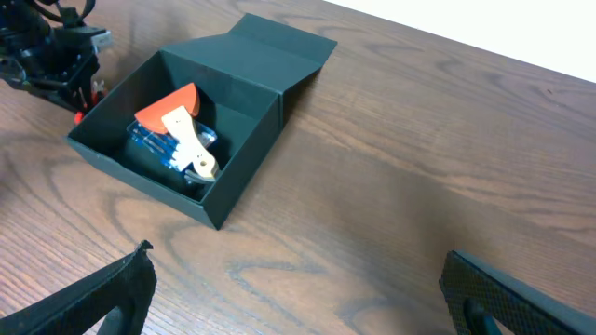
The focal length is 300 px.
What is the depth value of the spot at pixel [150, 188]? About 0.363 m.
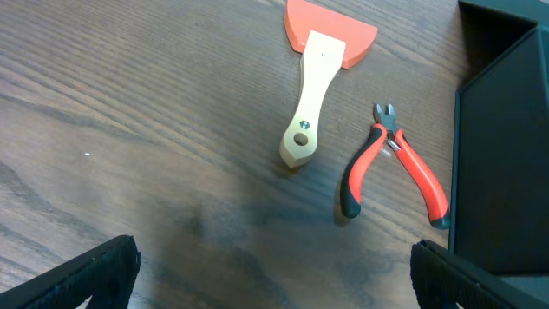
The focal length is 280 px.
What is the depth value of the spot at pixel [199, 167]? About 0.193 m.
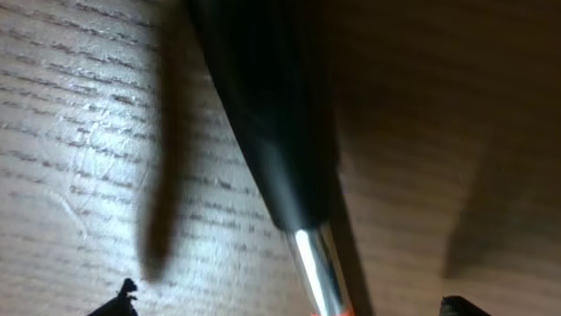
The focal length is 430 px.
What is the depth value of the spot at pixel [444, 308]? About 0.090 m.
